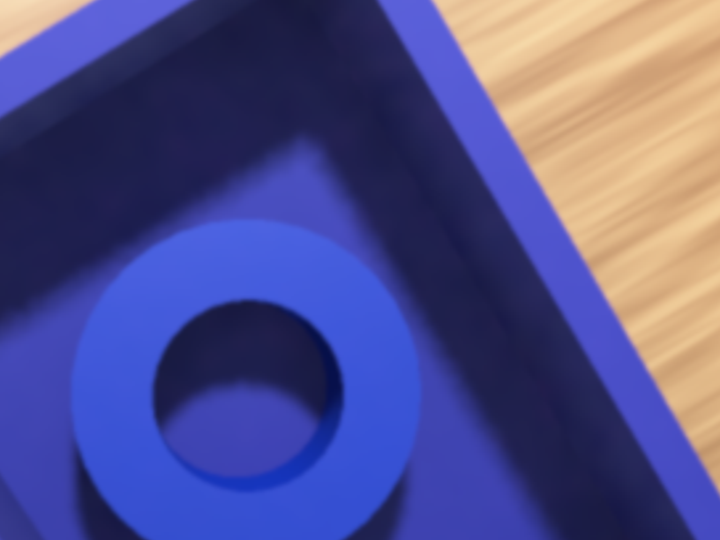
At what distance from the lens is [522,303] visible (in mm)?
228

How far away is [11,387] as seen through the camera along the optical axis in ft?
0.77

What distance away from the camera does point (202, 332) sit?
24.0 cm

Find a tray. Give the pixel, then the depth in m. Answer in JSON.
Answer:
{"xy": [493, 514], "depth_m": 0.249}

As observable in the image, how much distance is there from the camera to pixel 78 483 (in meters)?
0.23

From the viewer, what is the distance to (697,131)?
26.0 cm

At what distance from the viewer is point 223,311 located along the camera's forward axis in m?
0.24

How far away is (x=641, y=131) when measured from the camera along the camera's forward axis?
10.17 inches
